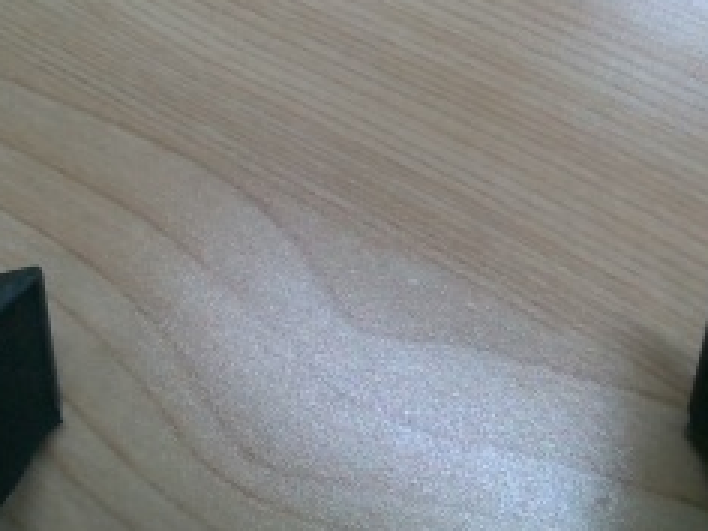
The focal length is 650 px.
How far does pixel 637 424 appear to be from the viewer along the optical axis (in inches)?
3.94

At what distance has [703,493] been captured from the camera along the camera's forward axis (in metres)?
0.097

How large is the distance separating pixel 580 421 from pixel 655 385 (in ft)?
0.045

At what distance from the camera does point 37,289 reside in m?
0.078

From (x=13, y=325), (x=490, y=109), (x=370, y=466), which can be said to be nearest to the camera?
(x=13, y=325)

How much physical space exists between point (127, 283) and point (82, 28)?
5.8 centimetres

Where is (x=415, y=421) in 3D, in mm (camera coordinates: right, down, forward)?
(9, 23, 98)

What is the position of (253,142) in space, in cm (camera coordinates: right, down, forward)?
(-1.8, -2.2, 11.8)

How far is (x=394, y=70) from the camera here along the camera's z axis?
0.415 ft

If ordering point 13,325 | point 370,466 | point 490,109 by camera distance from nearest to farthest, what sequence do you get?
point 13,325
point 370,466
point 490,109

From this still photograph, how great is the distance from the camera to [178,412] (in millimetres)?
96

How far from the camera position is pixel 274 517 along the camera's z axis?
91mm

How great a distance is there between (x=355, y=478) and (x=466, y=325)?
2.9 cm

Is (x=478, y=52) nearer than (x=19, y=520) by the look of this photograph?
No

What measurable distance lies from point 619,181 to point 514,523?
62 mm

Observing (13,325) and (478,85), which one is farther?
(478,85)

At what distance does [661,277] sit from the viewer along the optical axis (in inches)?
4.36

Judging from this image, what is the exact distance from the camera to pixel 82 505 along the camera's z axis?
90 millimetres

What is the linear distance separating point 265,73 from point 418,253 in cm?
4.7

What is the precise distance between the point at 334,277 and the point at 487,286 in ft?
0.082

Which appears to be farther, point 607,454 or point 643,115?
point 643,115

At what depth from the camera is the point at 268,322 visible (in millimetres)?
103

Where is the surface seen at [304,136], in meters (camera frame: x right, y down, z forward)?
(-0.009, -0.024, 0.119)
